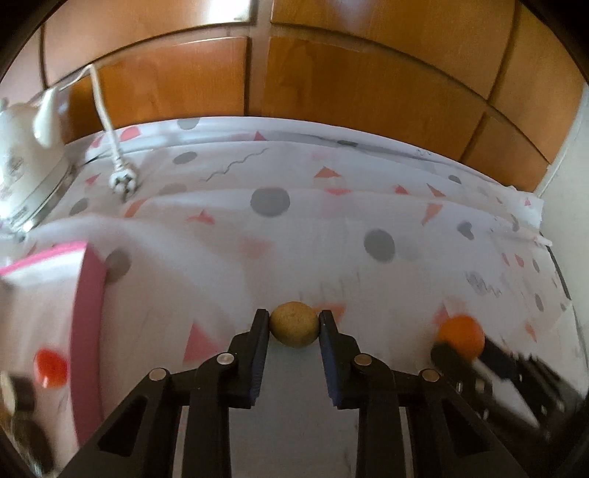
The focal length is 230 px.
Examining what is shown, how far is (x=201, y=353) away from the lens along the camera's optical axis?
0.374 ft

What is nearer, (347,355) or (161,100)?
(347,355)

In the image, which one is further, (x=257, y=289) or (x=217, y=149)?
(x=217, y=149)

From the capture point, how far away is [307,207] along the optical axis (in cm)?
18.1

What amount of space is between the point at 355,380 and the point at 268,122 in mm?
288

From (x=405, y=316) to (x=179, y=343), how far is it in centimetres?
15.5

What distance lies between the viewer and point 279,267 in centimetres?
15.7

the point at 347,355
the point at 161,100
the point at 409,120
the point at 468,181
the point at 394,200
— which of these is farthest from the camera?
the point at 468,181

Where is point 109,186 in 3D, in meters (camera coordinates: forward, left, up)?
(0.186, 0.210, 0.080)

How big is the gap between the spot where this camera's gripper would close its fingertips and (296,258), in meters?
0.046

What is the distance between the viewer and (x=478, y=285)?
0.176 metres

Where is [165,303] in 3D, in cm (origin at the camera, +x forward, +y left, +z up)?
(12.7, 8.1, -3.0)

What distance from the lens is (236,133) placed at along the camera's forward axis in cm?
25.1

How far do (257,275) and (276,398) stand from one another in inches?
3.12

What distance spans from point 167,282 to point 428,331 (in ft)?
0.631

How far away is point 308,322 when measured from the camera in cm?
10.8

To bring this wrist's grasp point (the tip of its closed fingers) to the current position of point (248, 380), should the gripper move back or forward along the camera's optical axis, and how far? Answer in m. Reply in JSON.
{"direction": "back", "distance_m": 0.063}

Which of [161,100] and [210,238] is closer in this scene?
[210,238]

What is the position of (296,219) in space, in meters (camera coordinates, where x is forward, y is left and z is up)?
(0.182, -0.003, 0.029)

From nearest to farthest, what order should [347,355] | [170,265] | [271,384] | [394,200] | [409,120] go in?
1. [347,355]
2. [271,384]
3. [170,265]
4. [394,200]
5. [409,120]

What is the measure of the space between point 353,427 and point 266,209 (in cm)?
16.7

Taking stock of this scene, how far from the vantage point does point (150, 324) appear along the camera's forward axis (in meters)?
0.117

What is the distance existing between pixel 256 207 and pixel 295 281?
0.067 metres

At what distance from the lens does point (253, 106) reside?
0.252m

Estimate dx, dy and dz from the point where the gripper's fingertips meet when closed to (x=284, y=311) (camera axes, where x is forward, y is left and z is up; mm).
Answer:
(-19, 4, 7)

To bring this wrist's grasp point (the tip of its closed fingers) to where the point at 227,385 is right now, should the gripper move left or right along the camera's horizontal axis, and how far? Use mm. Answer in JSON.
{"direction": "left", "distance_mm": 22}

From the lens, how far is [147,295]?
0.126m
